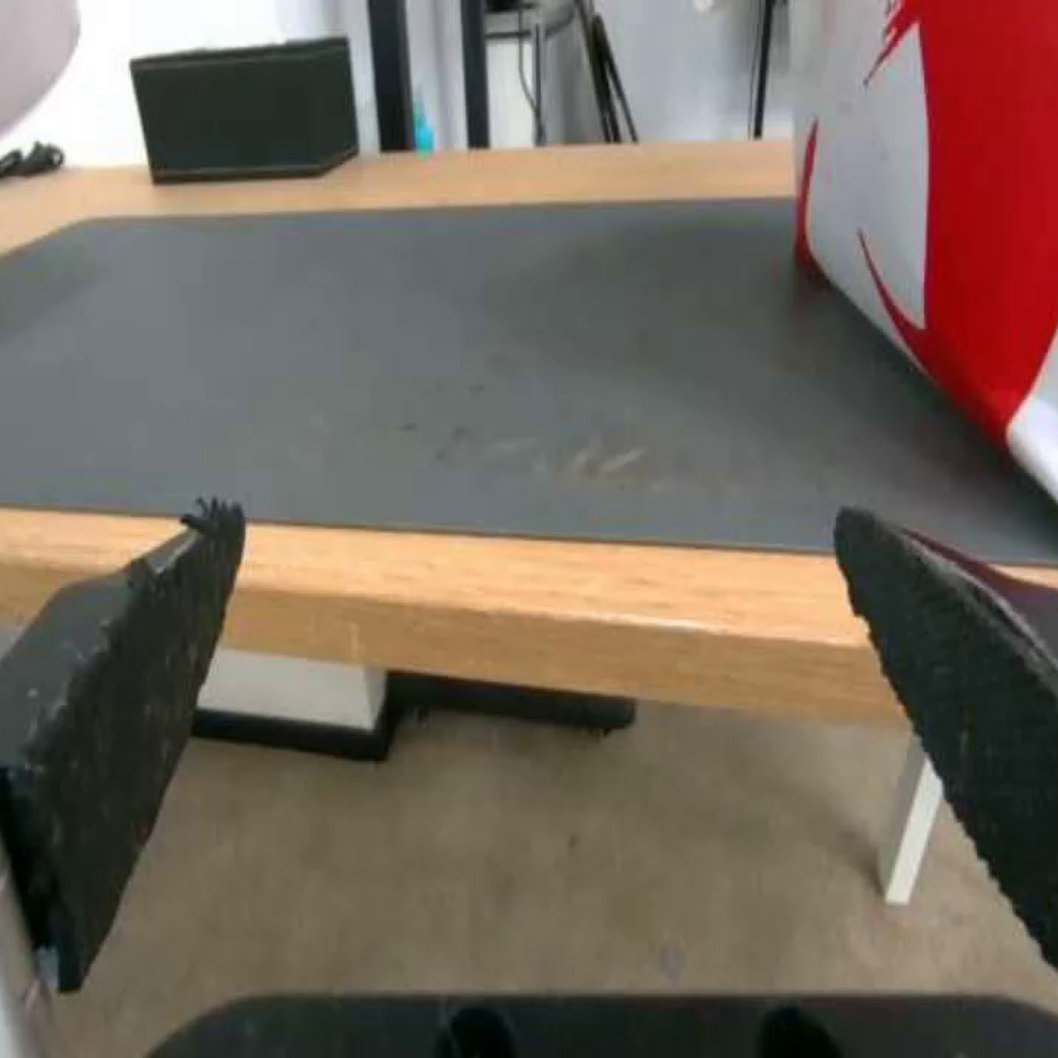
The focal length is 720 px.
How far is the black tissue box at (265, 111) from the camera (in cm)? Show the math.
True span: about 22.5 cm
Edges: (142, 123), (354, 103)
Span in the image = sqrt((354 - 142)^2 + (123 - 103)^2) = 213 px
Distance = focal length * true span / span in the image = 720 * 22.5 / 213 = 76.1 cm
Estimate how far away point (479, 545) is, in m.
0.236
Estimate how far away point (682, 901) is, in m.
1.070
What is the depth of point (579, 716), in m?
1.301
